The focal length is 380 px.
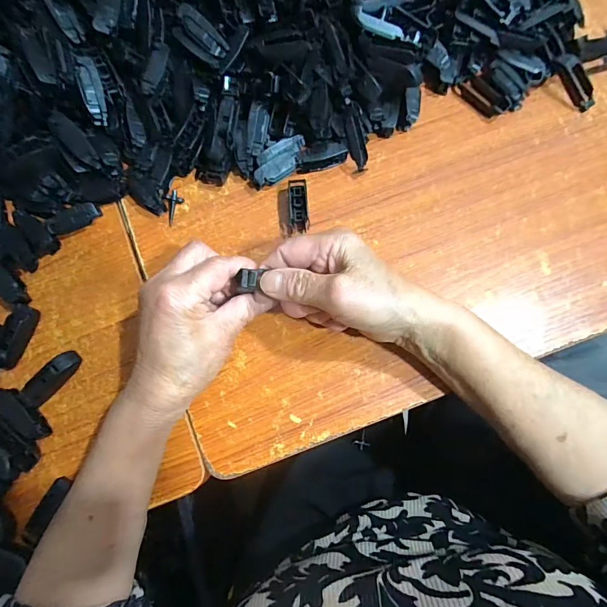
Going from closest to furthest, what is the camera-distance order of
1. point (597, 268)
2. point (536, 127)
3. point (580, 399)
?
point (580, 399) < point (597, 268) < point (536, 127)

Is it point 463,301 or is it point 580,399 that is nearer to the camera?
point 580,399

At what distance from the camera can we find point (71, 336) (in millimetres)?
327

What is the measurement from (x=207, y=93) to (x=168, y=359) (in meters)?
0.247

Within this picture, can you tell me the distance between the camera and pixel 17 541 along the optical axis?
27.8 centimetres

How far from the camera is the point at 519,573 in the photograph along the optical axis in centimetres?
22.2

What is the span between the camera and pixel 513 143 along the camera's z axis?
1.230ft

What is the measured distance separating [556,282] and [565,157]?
123mm

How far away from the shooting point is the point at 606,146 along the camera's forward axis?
0.375m

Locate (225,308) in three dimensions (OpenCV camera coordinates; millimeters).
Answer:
(-60, 5, 287)

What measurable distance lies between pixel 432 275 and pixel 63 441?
1.134 ft

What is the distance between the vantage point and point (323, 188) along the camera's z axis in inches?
14.24

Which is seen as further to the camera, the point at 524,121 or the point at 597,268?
the point at 524,121

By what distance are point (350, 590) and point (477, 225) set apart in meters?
0.309

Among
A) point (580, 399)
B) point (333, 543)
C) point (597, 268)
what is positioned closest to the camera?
point (580, 399)

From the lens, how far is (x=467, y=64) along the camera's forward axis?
0.384 meters

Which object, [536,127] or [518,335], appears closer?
[518,335]

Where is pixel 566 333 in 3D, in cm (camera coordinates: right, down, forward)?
(21.9, 2.7, 32.4)

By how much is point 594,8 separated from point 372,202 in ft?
1.010

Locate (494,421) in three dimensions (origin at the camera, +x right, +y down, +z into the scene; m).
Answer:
(0.142, 0.089, 0.281)

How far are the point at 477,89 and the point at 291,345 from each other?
301mm

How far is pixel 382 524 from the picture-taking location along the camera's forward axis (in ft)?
1.031

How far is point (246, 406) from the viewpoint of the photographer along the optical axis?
0.307m
